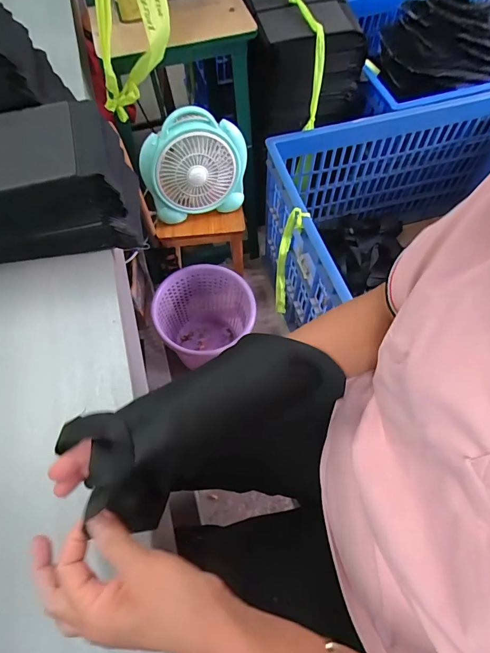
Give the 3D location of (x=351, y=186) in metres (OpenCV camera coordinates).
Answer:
(0.326, -0.436, 1.233)

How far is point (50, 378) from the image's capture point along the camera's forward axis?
18.00 inches

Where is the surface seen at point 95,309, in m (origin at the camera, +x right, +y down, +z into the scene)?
(-0.198, -0.022, 0.500)

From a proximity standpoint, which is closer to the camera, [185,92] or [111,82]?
[111,82]

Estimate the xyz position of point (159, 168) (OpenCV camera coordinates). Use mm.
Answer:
(-192, -351, 853)

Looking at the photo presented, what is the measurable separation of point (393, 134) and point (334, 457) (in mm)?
1014

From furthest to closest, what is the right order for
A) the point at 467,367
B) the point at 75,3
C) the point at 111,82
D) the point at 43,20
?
the point at 75,3
the point at 43,20
the point at 111,82
the point at 467,367

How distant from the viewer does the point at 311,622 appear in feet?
1.341

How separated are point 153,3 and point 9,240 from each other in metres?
0.550

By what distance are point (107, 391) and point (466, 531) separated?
367 millimetres

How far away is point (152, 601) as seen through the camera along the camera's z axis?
240mm

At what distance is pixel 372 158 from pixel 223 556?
1122 millimetres

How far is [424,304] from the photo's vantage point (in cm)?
28.2

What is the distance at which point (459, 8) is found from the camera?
112.2 cm

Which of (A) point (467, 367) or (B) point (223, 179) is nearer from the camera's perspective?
(A) point (467, 367)

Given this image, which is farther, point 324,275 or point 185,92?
point 185,92

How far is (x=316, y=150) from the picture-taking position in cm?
106.8

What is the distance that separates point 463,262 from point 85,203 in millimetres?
426

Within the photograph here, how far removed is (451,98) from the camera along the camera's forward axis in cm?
111.2

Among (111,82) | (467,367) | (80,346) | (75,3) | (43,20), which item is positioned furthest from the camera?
(75,3)

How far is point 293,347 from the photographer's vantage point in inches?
14.58

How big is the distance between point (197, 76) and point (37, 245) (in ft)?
4.611

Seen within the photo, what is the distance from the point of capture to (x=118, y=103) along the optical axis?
0.853 metres
